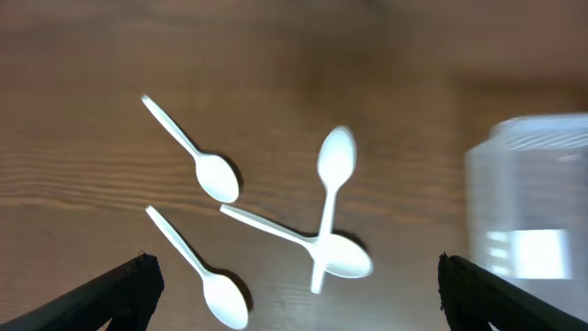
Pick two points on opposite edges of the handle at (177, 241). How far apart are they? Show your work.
Actual size ≈ 10.3 cm
Edge pixels: (147, 207), (207, 275)
Apparent size = √((207 − 147)² + (275 − 207)²) = 91 px
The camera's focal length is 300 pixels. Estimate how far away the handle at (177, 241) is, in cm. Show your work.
Depth = focal length × actual size ÷ apparent size = 300 × 10.3 ÷ 91 = 34.0 cm
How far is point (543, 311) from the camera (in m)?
0.06
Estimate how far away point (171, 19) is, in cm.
35.1
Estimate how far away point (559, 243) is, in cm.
27.7
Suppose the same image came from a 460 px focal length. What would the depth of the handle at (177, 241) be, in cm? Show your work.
Depth = focal length × actual size ÷ apparent size = 460 × 10.3 ÷ 91 = 52.1 cm
